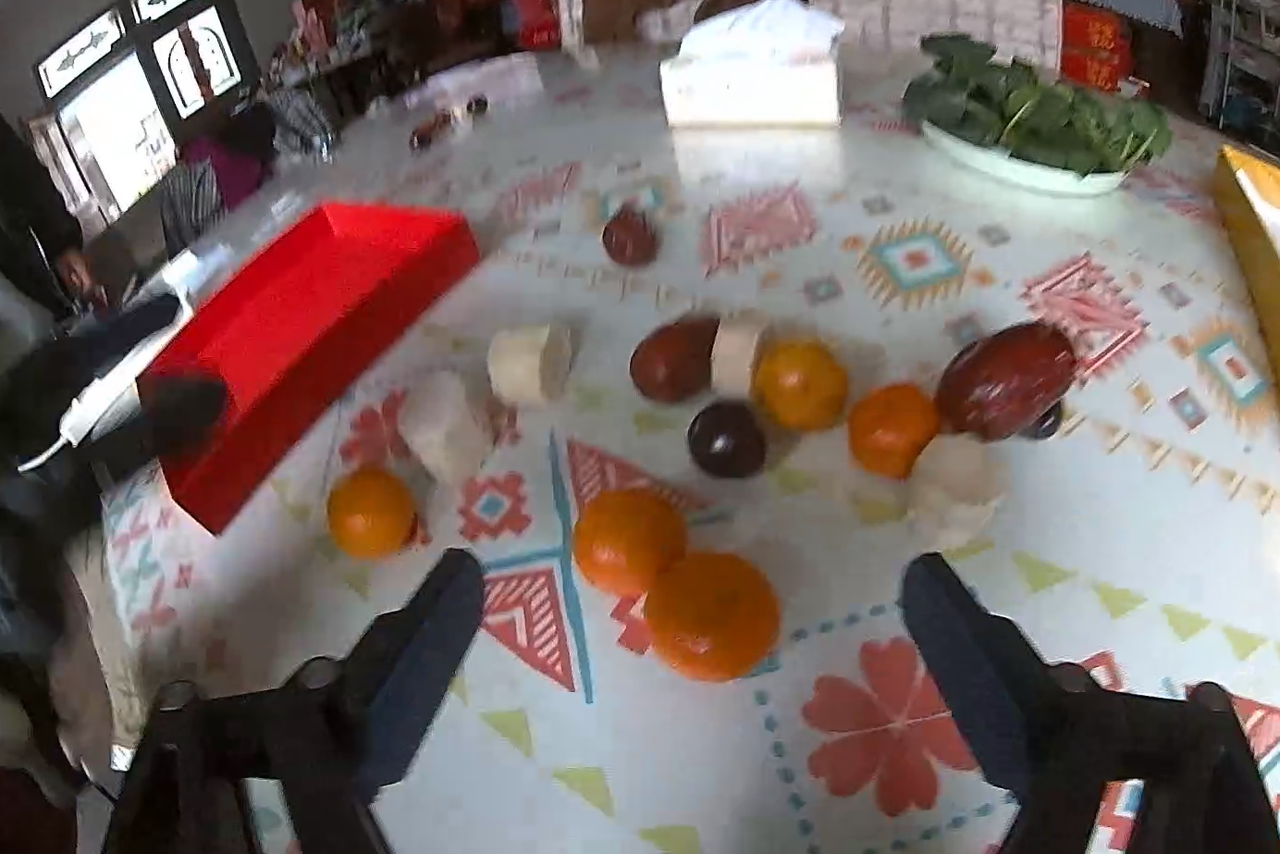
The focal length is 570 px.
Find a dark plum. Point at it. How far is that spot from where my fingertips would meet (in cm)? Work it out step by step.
Where the fingertips would meet: at (695, 554), depth ≈ 12.9 cm
Dark plum: at (726, 439), depth ≈ 18.4 cm
Forward = object depth - fingertip depth = 18.4 - 12.9 = 5.5 cm
Right of the fingertips ≈ 1.0 cm
Down from the fingertips ≈ -2.3 cm
Total distance = sqrt(forward^2 + right^2 + down^2) = sqrt(5.5^2 + 1.0^2 + (-2.3)^2) = 6.0 cm
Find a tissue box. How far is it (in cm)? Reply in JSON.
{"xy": [750, 74], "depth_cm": 37.5}
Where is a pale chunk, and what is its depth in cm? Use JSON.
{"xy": [441, 425], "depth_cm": 19.8}
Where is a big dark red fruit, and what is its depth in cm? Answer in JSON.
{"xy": [1005, 380], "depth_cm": 14.9}
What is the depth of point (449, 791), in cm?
13.2
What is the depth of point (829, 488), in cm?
18.8
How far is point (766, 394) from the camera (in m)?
0.193
